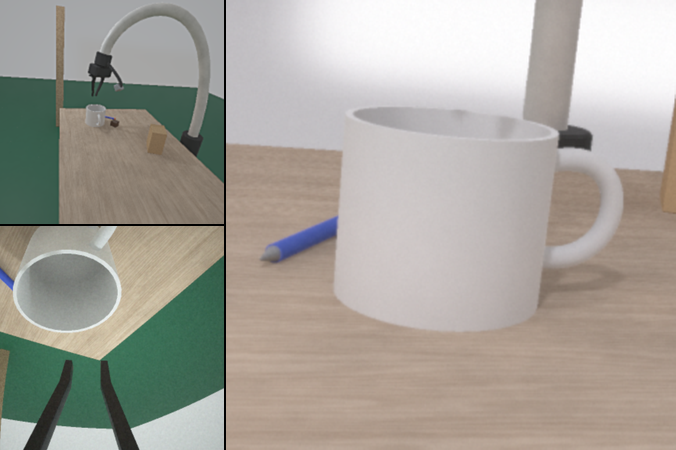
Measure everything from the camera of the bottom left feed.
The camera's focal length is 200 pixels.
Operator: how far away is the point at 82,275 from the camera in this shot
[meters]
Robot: 0.224 meters
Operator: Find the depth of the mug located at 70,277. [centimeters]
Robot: 22.4 centimeters
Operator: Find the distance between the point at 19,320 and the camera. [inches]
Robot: 10.6 inches
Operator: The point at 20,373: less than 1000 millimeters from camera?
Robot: Nope
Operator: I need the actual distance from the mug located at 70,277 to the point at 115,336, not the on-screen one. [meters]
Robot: 0.139 meters
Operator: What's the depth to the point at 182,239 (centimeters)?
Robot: 20.3 centimeters
